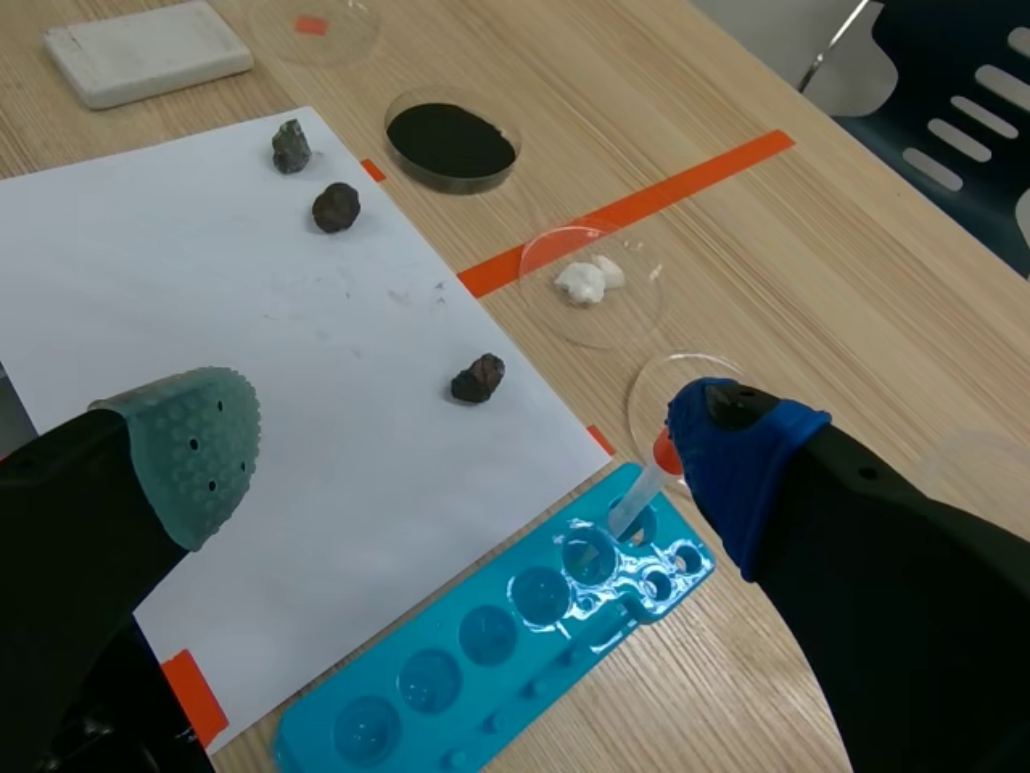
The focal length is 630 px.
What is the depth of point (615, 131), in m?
0.463
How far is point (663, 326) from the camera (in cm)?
38.0
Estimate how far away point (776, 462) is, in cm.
9.4
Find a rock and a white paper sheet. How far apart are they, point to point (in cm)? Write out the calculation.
Rock: pixel (338, 208), depth ≈ 34.8 cm
White paper sheet: pixel (158, 261), depth ≈ 32.4 cm
Difference across the image ≈ 9.3 cm
Depth difference = 34.8 − 32.4 = 2.4 cm
Distance = √(difference across the image² + depth difference²) = √(9.3² + 2.4²) = 9.6 cm
